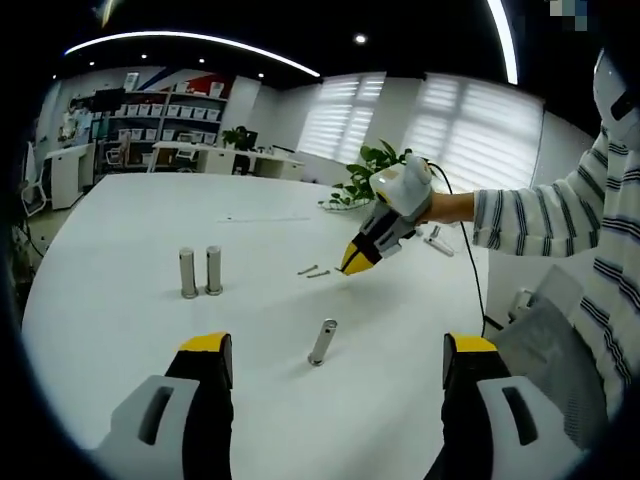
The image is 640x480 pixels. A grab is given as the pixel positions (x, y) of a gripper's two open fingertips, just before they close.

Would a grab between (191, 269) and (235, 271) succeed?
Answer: No

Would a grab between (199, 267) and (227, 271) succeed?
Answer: Yes

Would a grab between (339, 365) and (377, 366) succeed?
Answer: No

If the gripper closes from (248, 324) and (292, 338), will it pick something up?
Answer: No

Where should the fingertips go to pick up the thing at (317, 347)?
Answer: [[309, 339], [334, 346]]

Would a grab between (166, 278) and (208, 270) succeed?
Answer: No

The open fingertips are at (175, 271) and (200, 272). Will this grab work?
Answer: Yes

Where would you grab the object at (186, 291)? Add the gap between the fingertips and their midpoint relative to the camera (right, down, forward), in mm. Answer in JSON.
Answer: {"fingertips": [[176, 270], [199, 273]], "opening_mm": 33, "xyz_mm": [-184, 34, 219]}

